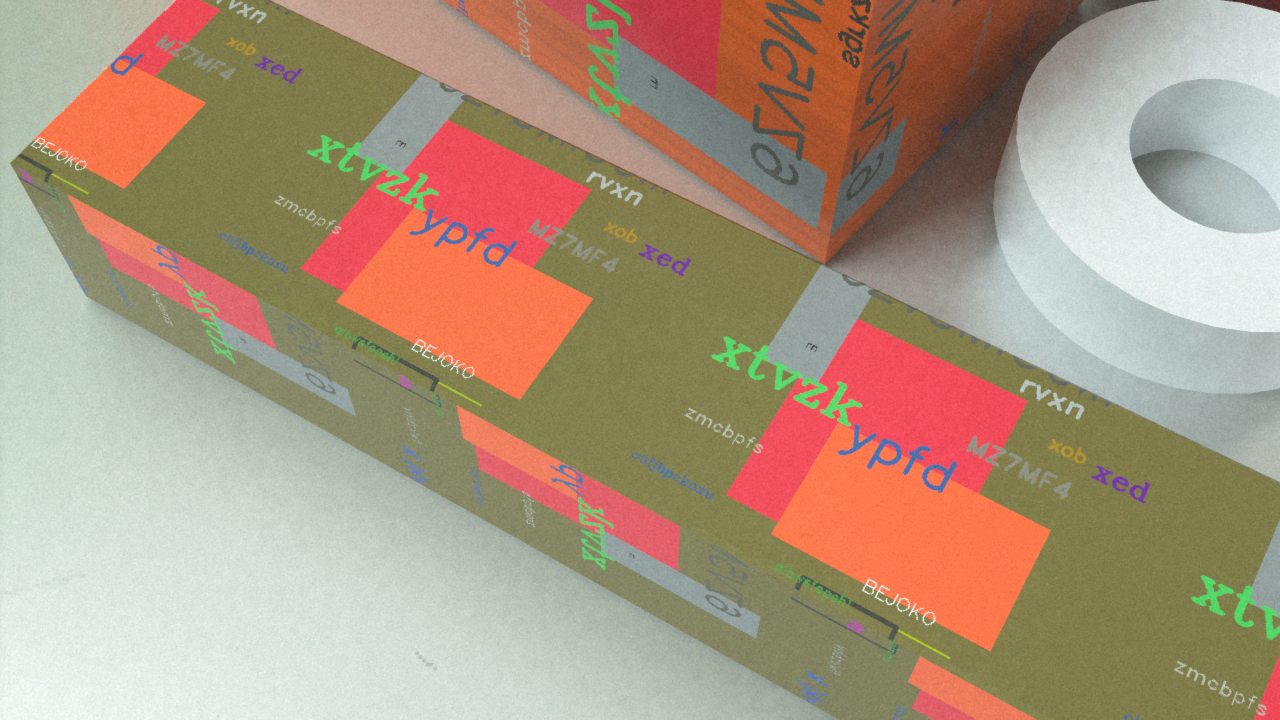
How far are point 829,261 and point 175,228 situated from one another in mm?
108

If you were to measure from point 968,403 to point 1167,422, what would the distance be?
0.191 feet

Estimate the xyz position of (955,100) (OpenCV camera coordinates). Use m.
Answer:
(0.054, -0.045, 0.263)

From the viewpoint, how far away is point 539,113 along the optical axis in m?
0.28

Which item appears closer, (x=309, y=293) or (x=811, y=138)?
(x=309, y=293)

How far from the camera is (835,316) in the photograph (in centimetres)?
21.0

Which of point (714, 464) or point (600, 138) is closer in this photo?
point (714, 464)

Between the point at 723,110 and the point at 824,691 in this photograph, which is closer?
the point at 824,691

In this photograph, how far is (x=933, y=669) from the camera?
187 mm

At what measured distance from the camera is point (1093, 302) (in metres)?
0.24

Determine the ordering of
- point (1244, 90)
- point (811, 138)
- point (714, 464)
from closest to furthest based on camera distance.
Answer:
point (714, 464), point (811, 138), point (1244, 90)

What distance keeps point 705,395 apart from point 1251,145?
12.3 centimetres

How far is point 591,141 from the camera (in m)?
0.27

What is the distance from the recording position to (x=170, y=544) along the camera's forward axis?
0.766ft

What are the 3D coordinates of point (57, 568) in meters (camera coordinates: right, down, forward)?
(-0.089, 0.032, 0.232)

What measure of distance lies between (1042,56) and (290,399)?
0.496ft

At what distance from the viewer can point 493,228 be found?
8.58 inches

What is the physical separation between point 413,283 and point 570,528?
4.1 cm

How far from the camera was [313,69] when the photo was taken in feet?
0.76

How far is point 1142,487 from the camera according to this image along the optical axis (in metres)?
0.20

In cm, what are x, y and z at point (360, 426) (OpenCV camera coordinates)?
(-4.3, 1.0, 23.2)

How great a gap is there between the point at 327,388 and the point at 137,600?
43 millimetres

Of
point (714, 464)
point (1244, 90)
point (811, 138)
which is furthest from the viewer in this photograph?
point (1244, 90)
